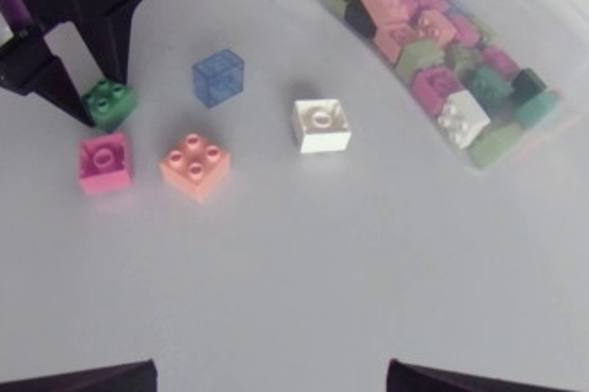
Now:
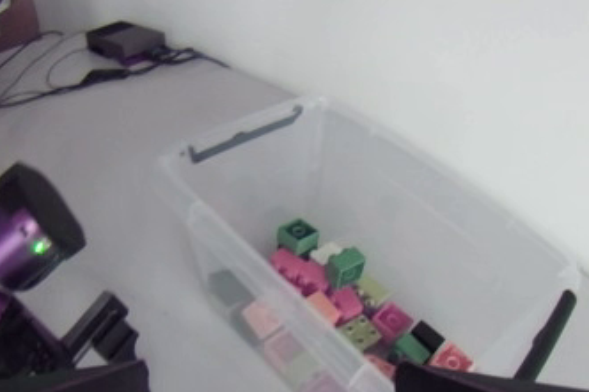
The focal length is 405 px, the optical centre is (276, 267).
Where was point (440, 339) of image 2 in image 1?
[545, 86]
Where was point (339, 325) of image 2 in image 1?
[454, 42]
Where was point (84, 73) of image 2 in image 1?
out of view
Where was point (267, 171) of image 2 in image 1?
out of view
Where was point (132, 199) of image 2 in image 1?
out of view
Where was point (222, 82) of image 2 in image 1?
out of view
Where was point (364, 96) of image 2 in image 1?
out of view
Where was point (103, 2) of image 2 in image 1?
out of view
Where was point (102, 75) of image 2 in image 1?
out of view
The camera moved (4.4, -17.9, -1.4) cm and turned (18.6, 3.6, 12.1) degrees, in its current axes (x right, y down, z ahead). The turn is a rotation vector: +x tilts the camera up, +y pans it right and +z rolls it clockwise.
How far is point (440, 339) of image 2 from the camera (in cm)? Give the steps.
Match in image 1: (545, 86)
Lens distortion: too large to triangulate
Estimated depth ≈ 35.7 cm
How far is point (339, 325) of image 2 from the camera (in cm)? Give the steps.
Match in image 1: (454, 42)
Lens distortion: too large to triangulate
Estimated depth ≈ 38.6 cm
